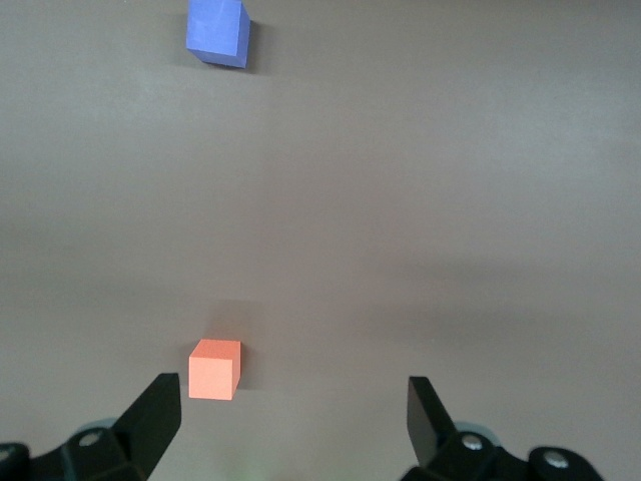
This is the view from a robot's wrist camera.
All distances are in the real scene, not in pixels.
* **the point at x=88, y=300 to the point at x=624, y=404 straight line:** 34in
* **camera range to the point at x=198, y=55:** 19in
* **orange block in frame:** yes
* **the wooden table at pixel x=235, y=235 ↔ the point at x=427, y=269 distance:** can't see any wooden table
